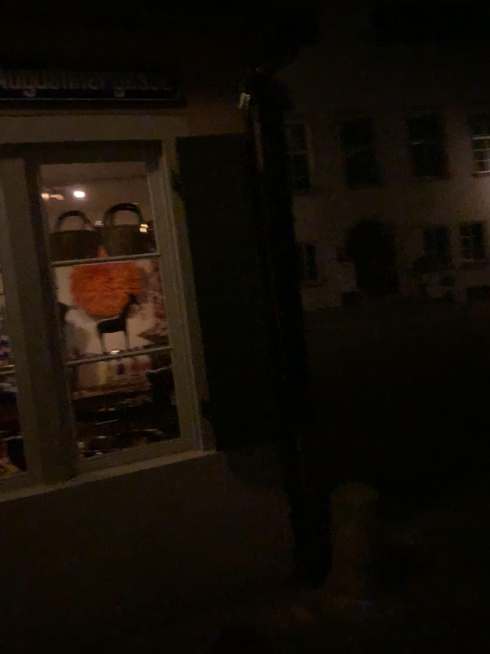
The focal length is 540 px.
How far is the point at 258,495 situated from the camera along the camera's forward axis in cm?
277

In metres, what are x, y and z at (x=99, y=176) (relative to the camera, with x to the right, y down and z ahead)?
(-1.04, -1.04, 3.93)

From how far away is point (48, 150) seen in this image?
8.16ft

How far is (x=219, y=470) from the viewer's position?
8.90 ft

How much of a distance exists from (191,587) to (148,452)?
69 cm

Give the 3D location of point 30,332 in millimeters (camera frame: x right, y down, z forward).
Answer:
(-980, 56, 2502)

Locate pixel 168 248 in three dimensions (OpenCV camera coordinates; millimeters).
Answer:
(-370, -353, 2670)

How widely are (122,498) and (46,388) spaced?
63 centimetres

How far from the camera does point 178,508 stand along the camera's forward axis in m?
2.65

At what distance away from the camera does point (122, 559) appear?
101 inches

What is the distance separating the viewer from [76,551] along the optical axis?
249 cm

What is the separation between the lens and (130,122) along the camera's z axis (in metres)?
2.58

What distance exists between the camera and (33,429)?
8.20 feet

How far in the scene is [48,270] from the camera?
2.50 metres
